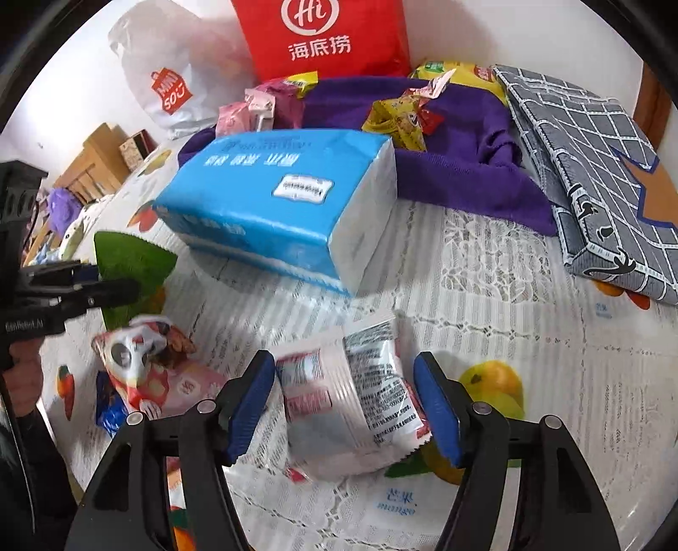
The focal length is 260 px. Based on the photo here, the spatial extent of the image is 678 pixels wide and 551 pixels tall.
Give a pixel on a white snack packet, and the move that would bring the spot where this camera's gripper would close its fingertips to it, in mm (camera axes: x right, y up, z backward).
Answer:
[351,394], offset (2, -7, 28)

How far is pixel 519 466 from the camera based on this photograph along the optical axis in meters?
0.082

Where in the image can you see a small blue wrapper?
(108,413)

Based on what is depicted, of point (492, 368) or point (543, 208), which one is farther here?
point (543, 208)

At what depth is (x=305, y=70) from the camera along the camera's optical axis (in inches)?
10.96

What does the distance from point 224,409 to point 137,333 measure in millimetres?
66

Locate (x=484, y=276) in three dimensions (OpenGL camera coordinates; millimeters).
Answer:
(83, 7, -138)

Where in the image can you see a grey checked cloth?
[593, 169]

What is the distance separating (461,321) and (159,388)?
0.152 m

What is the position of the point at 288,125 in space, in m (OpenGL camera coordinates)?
(-0.059, 0.174, -0.235)

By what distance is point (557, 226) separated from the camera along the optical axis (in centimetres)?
13.8

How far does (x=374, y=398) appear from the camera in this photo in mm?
100

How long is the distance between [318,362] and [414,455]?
0.062m

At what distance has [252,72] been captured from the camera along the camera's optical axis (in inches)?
12.25

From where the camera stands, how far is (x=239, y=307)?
15.4 cm

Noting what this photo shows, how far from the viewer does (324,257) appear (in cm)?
10.8

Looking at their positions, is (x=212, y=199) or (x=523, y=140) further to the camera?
(x=523, y=140)

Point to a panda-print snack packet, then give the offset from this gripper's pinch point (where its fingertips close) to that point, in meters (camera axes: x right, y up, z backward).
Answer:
[143, 364], offset (-0.090, 0.003, 0.042)

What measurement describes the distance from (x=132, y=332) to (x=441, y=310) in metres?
0.158

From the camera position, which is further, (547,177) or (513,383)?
(547,177)

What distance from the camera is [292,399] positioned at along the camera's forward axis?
0.104m
